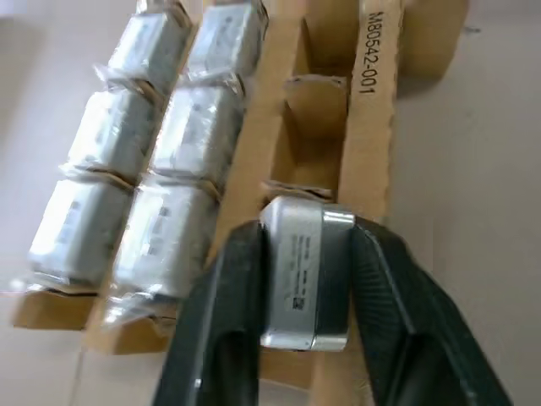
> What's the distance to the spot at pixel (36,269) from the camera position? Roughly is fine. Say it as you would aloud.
twelve centimetres
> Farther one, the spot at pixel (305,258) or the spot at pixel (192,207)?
the spot at pixel (192,207)
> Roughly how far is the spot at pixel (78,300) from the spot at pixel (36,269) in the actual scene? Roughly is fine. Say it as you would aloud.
two centimetres
